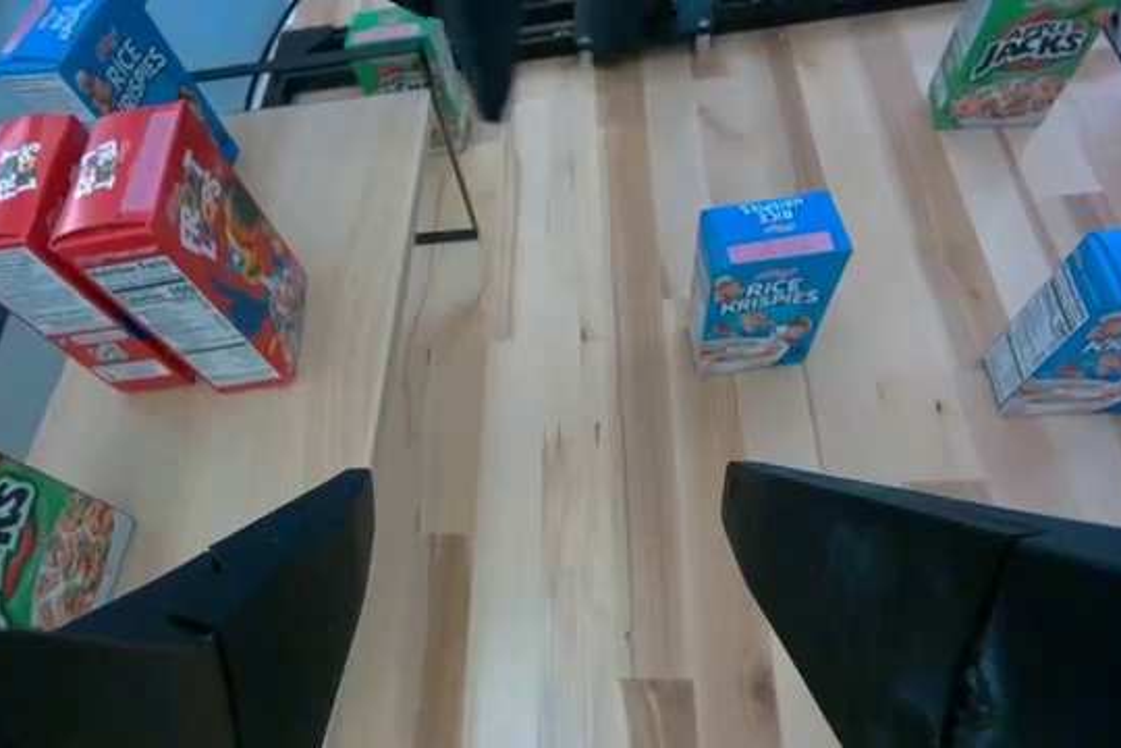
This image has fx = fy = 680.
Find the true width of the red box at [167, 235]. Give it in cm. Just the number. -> 7.7
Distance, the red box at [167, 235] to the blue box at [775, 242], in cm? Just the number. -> 29.9
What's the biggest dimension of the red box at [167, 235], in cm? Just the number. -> 12.6
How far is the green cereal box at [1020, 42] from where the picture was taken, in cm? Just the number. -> 45.7
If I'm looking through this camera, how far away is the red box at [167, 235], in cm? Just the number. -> 25.4
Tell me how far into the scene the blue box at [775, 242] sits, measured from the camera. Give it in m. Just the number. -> 0.362
